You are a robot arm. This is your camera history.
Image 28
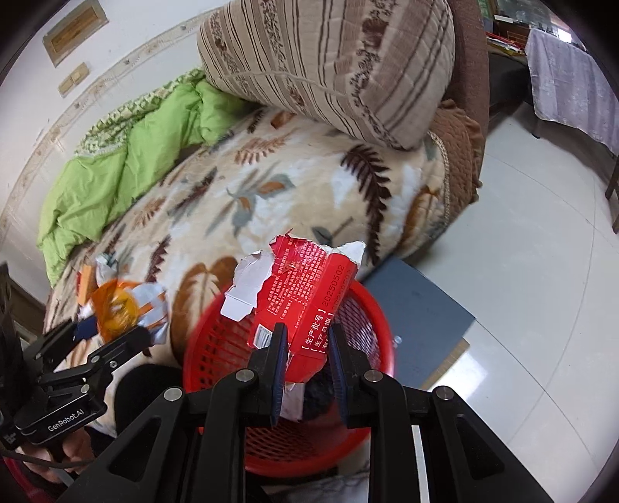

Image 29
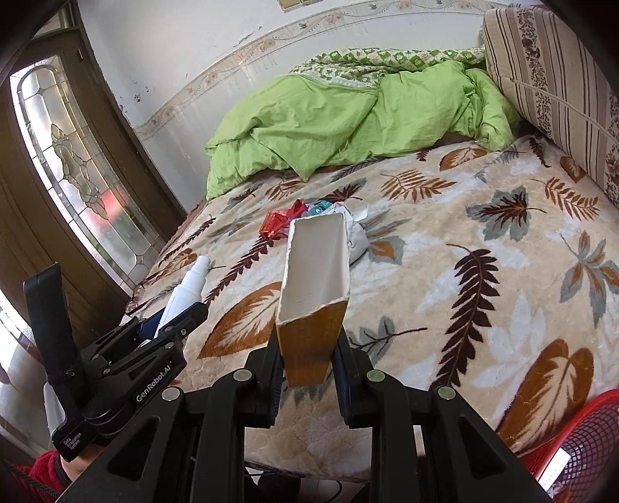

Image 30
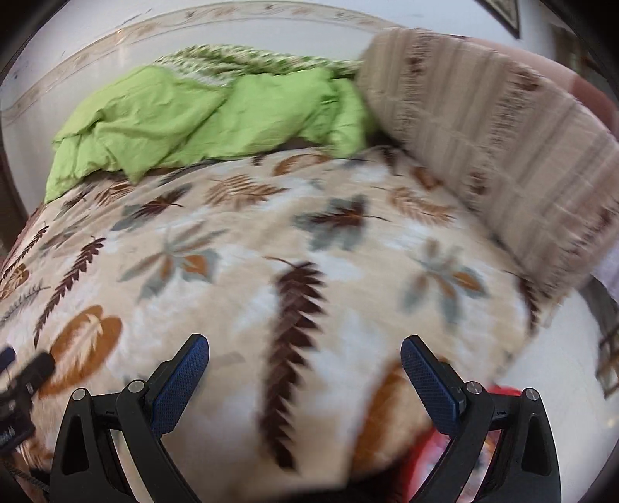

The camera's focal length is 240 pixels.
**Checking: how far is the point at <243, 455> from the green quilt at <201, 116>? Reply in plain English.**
It's about 26.8 in.

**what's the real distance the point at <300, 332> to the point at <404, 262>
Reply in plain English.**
Close to 6.9 in.

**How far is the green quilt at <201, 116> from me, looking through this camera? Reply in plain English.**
About 19.1 in.

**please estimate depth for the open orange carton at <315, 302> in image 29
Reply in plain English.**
Somewhere near 3.1 in.

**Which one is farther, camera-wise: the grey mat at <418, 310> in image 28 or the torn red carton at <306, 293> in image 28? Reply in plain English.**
The grey mat lies farther out.

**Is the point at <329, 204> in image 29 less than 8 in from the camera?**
No.

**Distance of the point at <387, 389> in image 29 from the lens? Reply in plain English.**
That's 2.8 in.

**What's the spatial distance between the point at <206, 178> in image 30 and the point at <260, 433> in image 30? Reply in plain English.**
That's roughly 19.6 in.

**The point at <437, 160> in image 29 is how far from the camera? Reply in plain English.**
Maybe 18.5 in.

